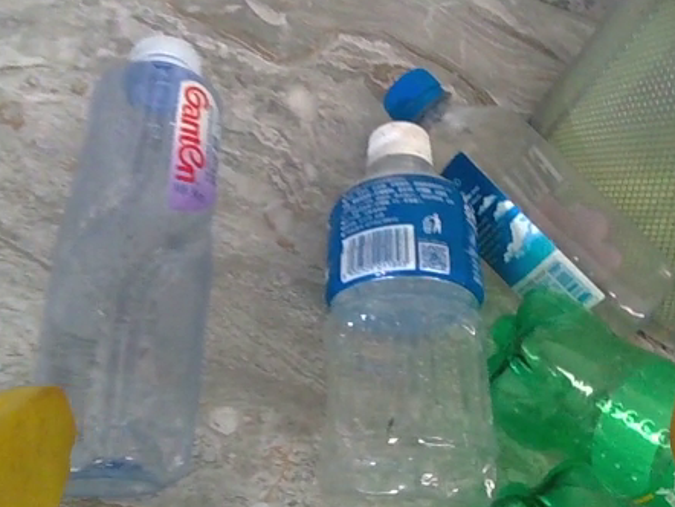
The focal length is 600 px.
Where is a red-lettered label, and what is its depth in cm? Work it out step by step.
Position in the image: (191, 145)
Edge pixels: (173, 146), (215, 147)
Apparent span = √((215 − 173)² + (147 − 146)²) = 42 px
Physical span ≈ 1.7 cm
Depth = focal length × physical span / apparent span = 600 × 1.7 / 42 = 24.3 cm
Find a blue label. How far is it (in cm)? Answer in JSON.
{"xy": [402, 234], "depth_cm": 22.5}
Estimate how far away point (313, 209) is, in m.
0.294
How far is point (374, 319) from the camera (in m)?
0.213
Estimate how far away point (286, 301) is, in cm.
26.3
